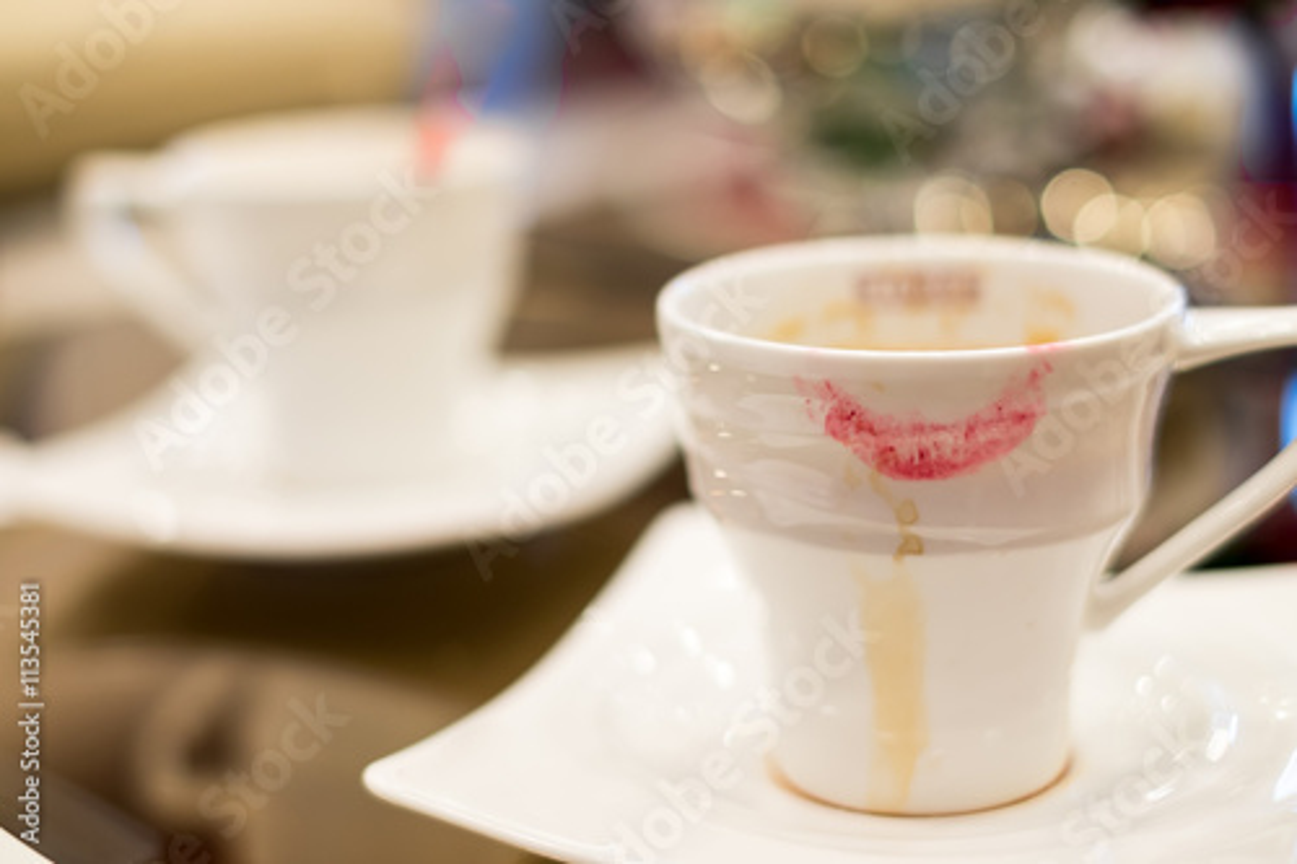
Guess the length of the cup rim at [911, 255]. Round it.
Answer:
8 centimeters.
Let's figure out how wide the white ceramic cup at [312, 286] is. Round it.
Answer:
8 centimeters.
Compare the cup rim at [911, 255] with the white ceramic cup at [312, 286]: which one is closer to the camera?
Answer:
The cup rim.
